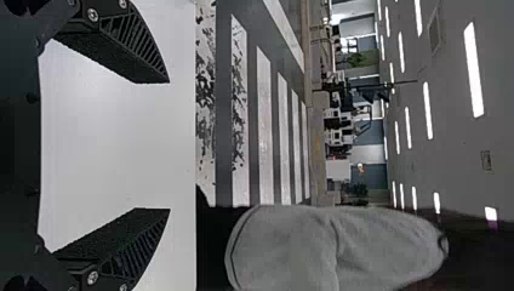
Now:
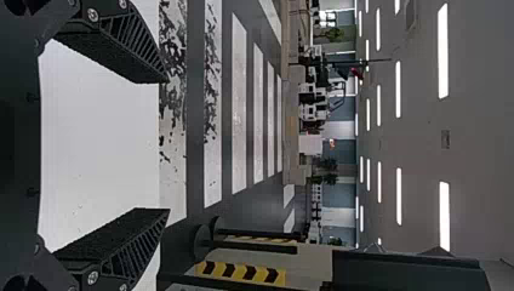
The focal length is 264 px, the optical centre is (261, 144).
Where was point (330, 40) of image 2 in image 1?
[352, 65]
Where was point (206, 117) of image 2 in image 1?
[234, 144]
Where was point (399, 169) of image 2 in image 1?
[436, 193]
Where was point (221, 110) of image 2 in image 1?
[248, 138]
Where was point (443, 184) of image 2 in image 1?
[489, 210]
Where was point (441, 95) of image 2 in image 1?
[477, 114]
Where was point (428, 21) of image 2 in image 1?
[454, 40]
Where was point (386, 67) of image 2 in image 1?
[412, 88]
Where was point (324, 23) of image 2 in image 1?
[345, 50]
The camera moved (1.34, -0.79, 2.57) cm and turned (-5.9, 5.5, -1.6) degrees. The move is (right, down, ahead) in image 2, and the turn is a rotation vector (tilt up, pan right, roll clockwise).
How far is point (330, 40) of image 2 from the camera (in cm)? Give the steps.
Same point in image 1: (352, 65)
Lens distortion: small
Without the rotation = (352, 65) rotated by (5.9, -5.5, 1.6) degrees = (330, 39)
Disparity in y = 39 - 40 = -1 px, too small to triangulate
Depth by eye: about 1432.3 cm
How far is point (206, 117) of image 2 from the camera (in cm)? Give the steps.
Same point in image 1: (234, 144)
Lens distortion: small
Without the rotation = (234, 144) rotated by (5.9, -5.5, 1.6) degrees = (208, 115)
Disparity in x = 208 - 206 = 2 px, too small to triangulate
Depth by eye: about 255.8 cm
